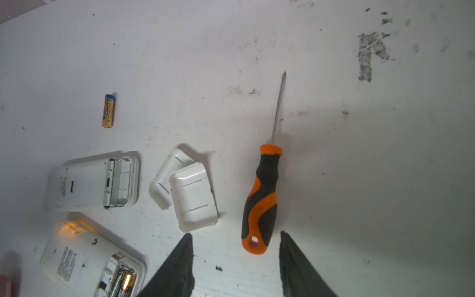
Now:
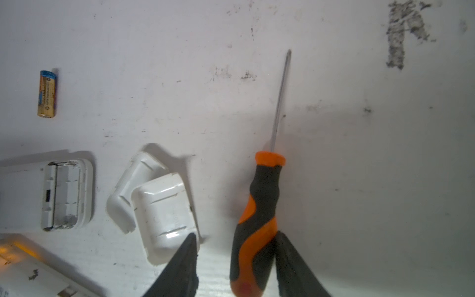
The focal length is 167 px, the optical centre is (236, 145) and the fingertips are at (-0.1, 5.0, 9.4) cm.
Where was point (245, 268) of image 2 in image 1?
[253, 227]
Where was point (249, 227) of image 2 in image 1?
[256, 198]
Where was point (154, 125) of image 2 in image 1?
[184, 130]
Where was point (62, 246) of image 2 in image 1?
[114, 223]
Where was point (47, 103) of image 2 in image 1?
[108, 117]
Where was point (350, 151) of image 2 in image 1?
[333, 144]
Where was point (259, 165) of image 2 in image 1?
[263, 154]
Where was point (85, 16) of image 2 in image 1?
[136, 56]
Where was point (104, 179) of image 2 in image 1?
[146, 172]
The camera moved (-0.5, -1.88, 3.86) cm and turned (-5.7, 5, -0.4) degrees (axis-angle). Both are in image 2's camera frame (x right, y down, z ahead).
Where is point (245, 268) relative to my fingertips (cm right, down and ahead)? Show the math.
Match in image 1: (253, 227)
Lens distortion: small
Corrected for the turn = (253, 227) rotated by (5.7, -5, 0.4) degrees = (237, 207)
Disparity in y = 207 - 268 = -61 px
Pixels from centre = 207 - 145 = 62 px
Depth = (focal length * move down - pixels from centre * move ahead) / disparity = (167 * (-1.88) - 62 * 3.86) / (-61) = (-313.96 - 239.32) / (-61) = -553.28 / (-61) = 9.1 cm
Right of the camera ≈ 0.5 cm
Down from the camera ≈ 6.3 cm
Offset = (right, down, depth) - fingertips = (0.5, 6.3, 9.1) - (-0.1, 5.0, 9.4) = (0.6, 1.3, -0.3) cm
Between the fingers? yes
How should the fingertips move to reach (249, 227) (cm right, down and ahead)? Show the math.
Match in image 1: (256, 198)
Lens distortion: small
Corrected for the turn = (256, 198) rotated by (5.7, -5, 0.4) degrees = (241, 180)
Disparity in y = 180 - 227 = -47 px
Pixels from centre = 180 - 145 = 35 px
Depth = (focal length * move down - pixels from centre * move ahead) / disparity = (167 * (-1.88) - 35 * 3.86) / (-47) = (-313.96 - 135.1) / (-47) = -449.06 / (-47) = 9.6 cm
Right of the camera ≈ 0.7 cm
Down from the camera ≈ 4.4 cm
Offset = (right, down, depth) - fingertips = (0.7, 4.4, 9.6) - (-0.1, 5.0, 9.4) = (0.8, -0.6, 0.2) cm
Between the fingers? yes
